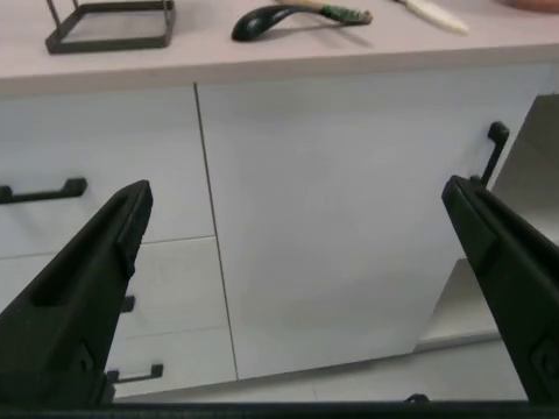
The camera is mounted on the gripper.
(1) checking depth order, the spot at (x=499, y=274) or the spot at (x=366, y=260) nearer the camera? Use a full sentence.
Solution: Between the spot at (x=499, y=274) and the spot at (x=366, y=260), the one more in the foreground is the spot at (x=499, y=274).
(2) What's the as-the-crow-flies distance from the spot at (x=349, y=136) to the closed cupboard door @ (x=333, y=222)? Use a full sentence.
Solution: The 3D distance between the spot at (x=349, y=136) and the closed cupboard door @ (x=333, y=222) comes to 136 millimeters.
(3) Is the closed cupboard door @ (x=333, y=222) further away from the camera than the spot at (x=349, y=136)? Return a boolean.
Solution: True
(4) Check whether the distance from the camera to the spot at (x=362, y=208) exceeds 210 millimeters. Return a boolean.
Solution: True
